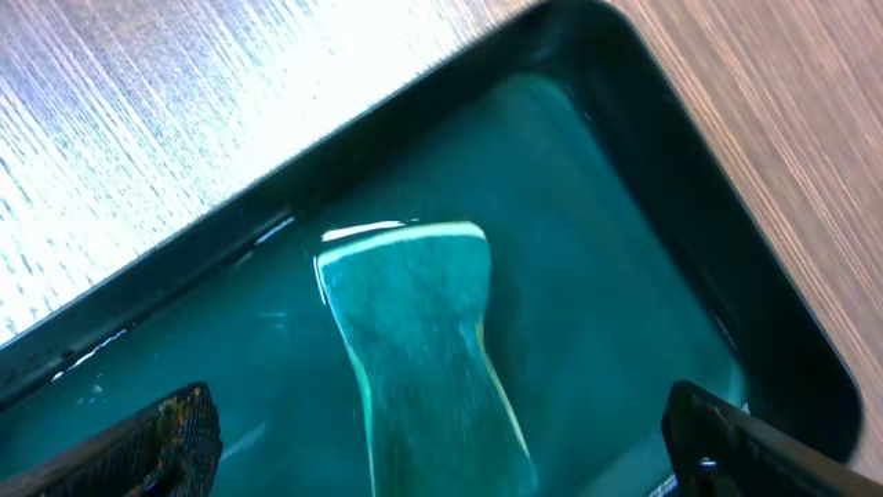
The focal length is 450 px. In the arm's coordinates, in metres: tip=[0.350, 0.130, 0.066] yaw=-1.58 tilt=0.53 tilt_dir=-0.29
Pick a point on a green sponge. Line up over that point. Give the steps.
Green sponge: pixel (406, 278)
Going straight down, the gripper lands at: (416, 367)
Offset right in the image ~ -0.003 m
Offset up in the image ~ 0.027 m
Image right, in the arm's axes = (cos(yaw), sin(yaw)) = (cos(-1.58), sin(-1.58)) = (-0.009, -1.000)
Image up, in the arm's axes = (-sin(yaw), cos(yaw)) = (1.000, -0.009)
Move = offset right * image right + offset up * image up = -0.003 * (-0.009, -1.000) + 0.027 * (1.000, -0.009) = (0.027, 0.003) m
Goal = tip + move = (0.350, 0.130) + (0.027, 0.003) = (0.377, 0.133) m
Distance to move = sqrt(0.027**2 + 0.003**2) = 0.027 m
Lined up to begin with (within 0.02 m)? 0.027 >= 0.02, so no
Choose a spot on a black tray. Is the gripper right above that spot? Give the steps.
Black tray: pixel (569, 42)
Going straight down, the gripper lands at: (416, 367)
Offset right in the image ~ 0.055 m
Offset up in the image ~ 0.113 m
Image right, in the arm's axes = (cos(yaw), sin(yaw)) = (cos(-1.58), sin(-1.58)) = (-0.009, -1.000)
Image up, in the arm's axes = (-sin(yaw), cos(yaw)) = (1.000, -0.009)
Move = offset right * image right + offset up * image up = 0.055 * (-0.009, -1.000) + 0.113 * (1.000, -0.009) = (0.113, -0.056) m
Goal = tip + move = (0.350, 0.130) + (0.113, -0.056) = (0.463, 0.074) m
Distance to move = sqrt(0.113**2 + (-0.056)**2) = 0.126 m
Lined up (within 0.02 m)? 0.126 >= 0.02, so no
